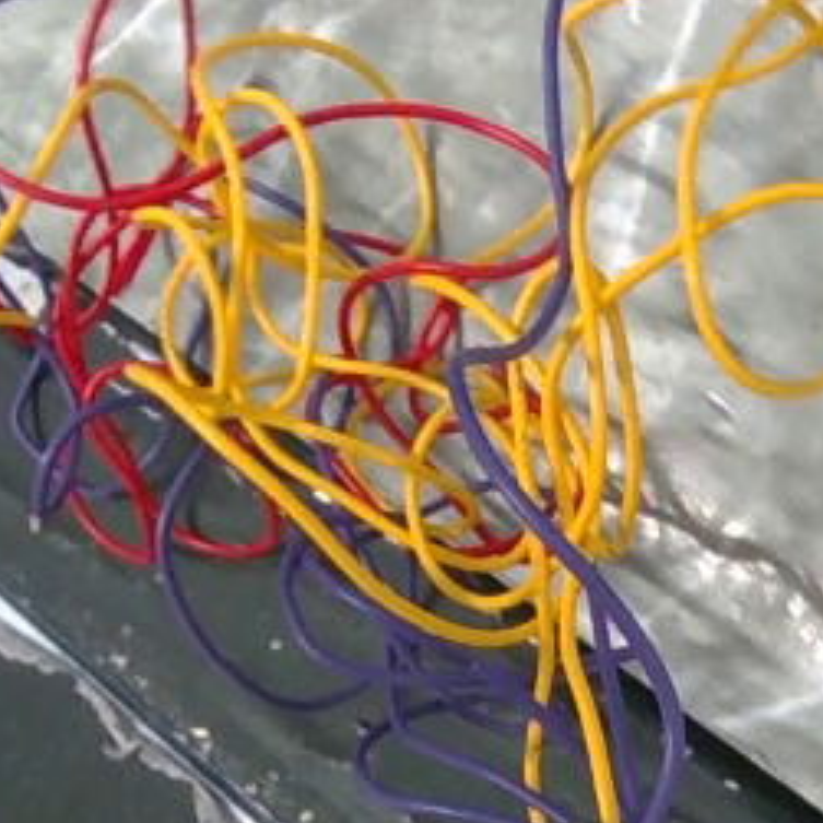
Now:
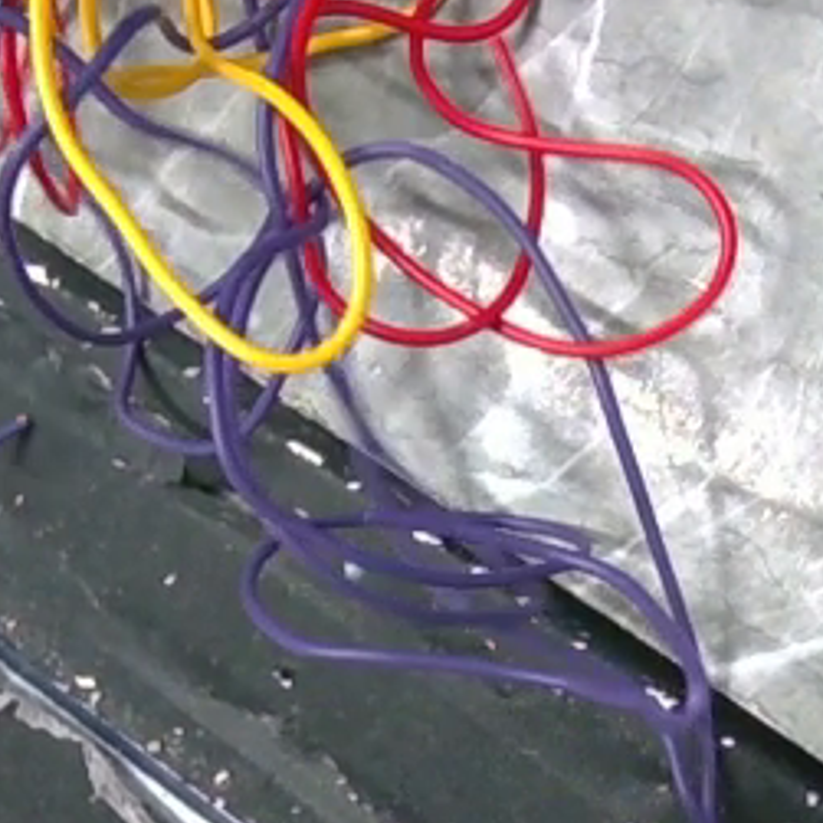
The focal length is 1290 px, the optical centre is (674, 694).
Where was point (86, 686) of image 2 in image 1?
[201, 736]
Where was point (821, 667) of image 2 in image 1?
[811, 720]
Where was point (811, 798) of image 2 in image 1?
out of view
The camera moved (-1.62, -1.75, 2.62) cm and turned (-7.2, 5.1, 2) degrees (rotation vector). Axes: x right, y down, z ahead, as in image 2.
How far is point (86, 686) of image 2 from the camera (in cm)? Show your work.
Same point in image 1: (201, 736)
Lens distortion: small
Without the rotation = (201, 736) rotated by (7.2, -5.1, -2) degrees = (63, 591)
Disparity in y = 591 - 686 = -95 px
Pixels from centre = 591 - 694 = -103 px
Depth = (focal length * move down - pixels from centre * move ahead) / disparity = (1290 * (-1.75) - (-103) * 2.62) / (-95) = (-2257.5 - (-269.86)) / (-95) = -1987.64 / (-95) = 20.9 cm
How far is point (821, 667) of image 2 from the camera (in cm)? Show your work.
Same point in image 1: (811, 720)
Lens distortion: small
Without the rotation = (811, 720) rotated by (7.2, -5.1, -2) degrees = (694, 555)
Disparity in x = 694 - 821 = -127 px
Pixels from centre = 694 - 674 = 20 px
Depth = (focal length * move right - pixels from centre * move ahead) / disparity = (1290 * (-1.62) - 20 * 2.62) / (-127) = (-2089.8 - 52.4) / (-127) = -2142.2 / (-127) = 16.9 cm
